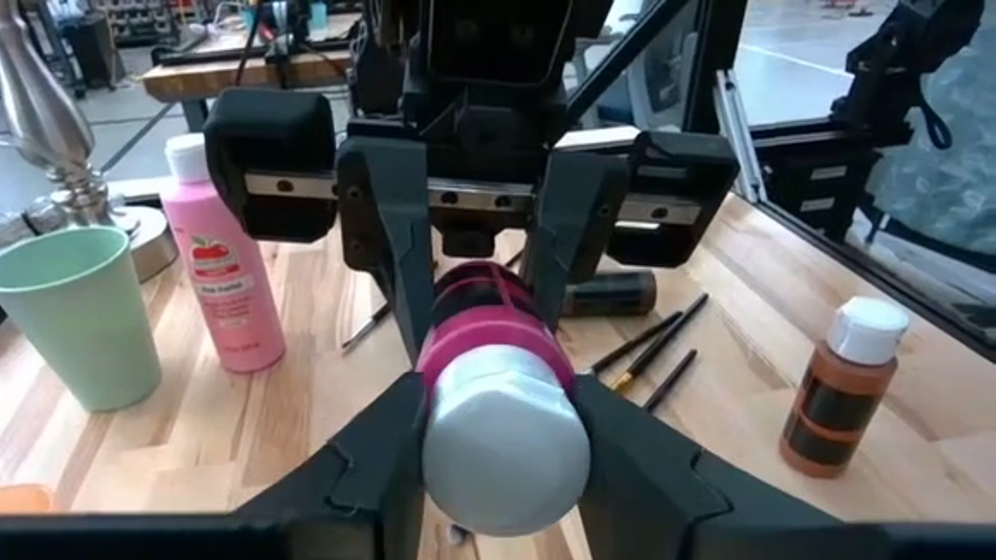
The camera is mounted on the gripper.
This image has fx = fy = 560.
Prompt: What is the larger object in real life, the cup or the white cap located at 871,319?
A: the cup
B: the white cap
Response: A

Prompt: The cup doesn't move. Which direction in the frame, up or down, does the magenta bottle have to travel to reach it?
A: down
B: up
Response: A

Prompt: Which side is the cup on compared to the white cap located at 871,319 in the image, right or left?
A: left
B: right
Response: A

Prompt: If the magenta bottle were picked up and set down at the white cap located at 871,319, which way would it have moved across the image: left or right?
A: left
B: right
Response: B

